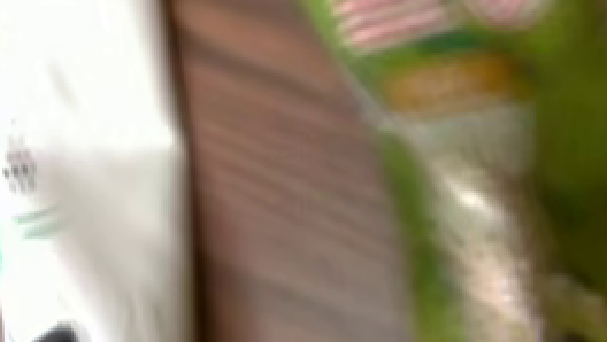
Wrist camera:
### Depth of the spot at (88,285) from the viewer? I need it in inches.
about 7.5 in

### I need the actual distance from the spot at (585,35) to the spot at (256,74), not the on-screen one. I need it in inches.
about 3.3 in

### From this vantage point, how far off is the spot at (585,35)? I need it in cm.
about 16.8 cm

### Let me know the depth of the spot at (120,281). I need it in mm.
about 197 mm

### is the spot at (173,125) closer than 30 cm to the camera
yes

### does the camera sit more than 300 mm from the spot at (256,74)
no

